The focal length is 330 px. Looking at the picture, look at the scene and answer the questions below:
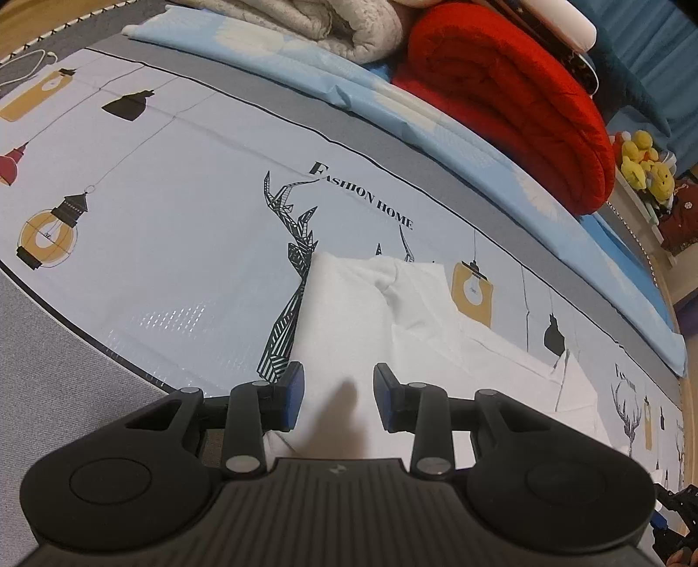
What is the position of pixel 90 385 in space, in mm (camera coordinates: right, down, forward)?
(-163, 61, 159)

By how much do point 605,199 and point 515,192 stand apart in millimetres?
331

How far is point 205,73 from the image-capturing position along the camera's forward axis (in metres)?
0.349

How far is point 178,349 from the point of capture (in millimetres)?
197

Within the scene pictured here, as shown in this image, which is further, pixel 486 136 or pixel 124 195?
pixel 486 136

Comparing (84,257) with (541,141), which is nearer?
(84,257)

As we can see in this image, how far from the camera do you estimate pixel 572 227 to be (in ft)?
1.797

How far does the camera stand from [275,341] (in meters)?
0.228

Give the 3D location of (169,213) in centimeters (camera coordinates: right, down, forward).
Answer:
(-14.3, -6.5, 23.8)

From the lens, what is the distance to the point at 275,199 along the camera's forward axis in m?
0.289

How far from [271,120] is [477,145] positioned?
0.368m

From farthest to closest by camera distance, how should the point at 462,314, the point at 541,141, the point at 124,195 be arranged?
1. the point at 541,141
2. the point at 462,314
3. the point at 124,195

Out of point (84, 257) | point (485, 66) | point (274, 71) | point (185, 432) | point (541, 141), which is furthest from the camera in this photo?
point (541, 141)

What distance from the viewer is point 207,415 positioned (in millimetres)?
89

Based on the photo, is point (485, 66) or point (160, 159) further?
point (485, 66)

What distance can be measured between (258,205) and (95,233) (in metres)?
0.146

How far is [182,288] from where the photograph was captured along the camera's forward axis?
216 mm

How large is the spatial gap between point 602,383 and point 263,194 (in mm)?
564

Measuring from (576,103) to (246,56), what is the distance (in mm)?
581

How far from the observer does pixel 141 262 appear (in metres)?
0.211

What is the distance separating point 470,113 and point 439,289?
17.10 inches

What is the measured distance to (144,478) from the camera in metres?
0.049

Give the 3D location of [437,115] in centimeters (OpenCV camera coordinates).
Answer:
(16.8, -30.9, 49.4)
